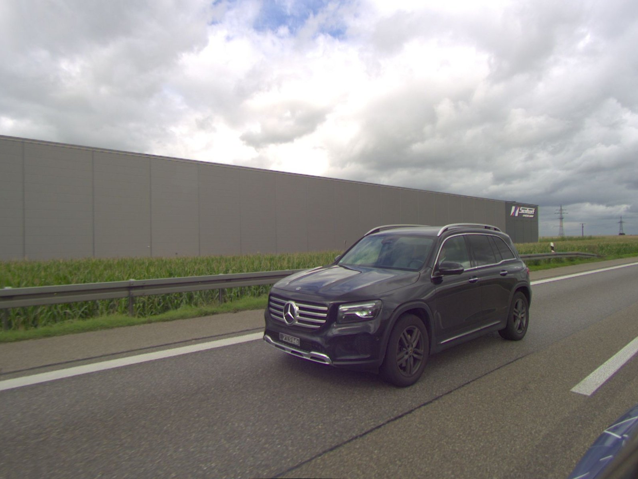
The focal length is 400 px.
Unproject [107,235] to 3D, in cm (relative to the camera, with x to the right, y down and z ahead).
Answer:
(-2783, -51, 5066)

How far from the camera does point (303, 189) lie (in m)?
73.8

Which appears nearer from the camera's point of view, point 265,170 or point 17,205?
point 17,205

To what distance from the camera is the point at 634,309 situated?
8457 millimetres

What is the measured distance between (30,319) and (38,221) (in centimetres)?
4303

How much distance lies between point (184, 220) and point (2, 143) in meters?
23.1

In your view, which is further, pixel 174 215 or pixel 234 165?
pixel 234 165

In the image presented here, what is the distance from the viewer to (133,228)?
52.8 metres

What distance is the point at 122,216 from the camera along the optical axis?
51858mm

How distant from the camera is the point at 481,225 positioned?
237 inches

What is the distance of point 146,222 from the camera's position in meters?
54.2

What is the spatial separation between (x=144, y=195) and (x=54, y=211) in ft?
36.4

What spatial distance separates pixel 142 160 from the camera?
53.8 meters

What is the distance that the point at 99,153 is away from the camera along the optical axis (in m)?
50.0

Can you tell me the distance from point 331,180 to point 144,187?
3695cm

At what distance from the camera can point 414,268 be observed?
6.60m

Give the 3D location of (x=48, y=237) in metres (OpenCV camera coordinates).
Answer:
(-32.73, -0.20, 46.08)

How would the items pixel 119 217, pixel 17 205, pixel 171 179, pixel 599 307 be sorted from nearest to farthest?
pixel 599 307 → pixel 17 205 → pixel 119 217 → pixel 171 179

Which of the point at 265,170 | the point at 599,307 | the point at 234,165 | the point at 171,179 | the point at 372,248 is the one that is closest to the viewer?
the point at 372,248

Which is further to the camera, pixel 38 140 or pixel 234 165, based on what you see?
pixel 234 165

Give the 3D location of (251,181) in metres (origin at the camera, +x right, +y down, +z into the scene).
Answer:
(-11.50, -9.48, 65.97)

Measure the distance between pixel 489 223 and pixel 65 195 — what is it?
176ft

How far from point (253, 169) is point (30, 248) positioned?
3368 centimetres
